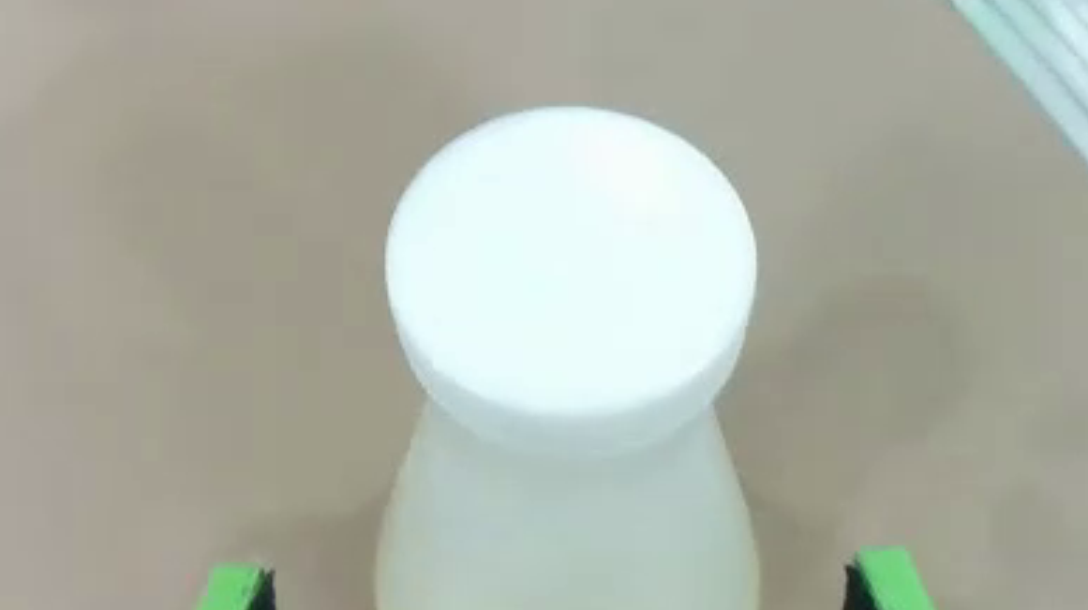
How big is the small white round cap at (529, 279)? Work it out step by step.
Actual size ≈ 4.8 cm
Edges: (389, 279), (754, 279)
Size in pixels = 754 − 389 = 365 px
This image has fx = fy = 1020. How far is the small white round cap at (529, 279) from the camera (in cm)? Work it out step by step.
Distance = focal length × actual size ÷ size in pixels = 1020 × 4.8 ÷ 365 = 13.4 cm
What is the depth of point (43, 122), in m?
0.38
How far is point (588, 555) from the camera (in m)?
0.16
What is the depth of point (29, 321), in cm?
32.5
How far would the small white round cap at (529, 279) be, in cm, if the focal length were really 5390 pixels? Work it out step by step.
Distance = focal length × actual size ÷ size in pixels = 5390 × 4.8 ÷ 365 = 70.9 cm
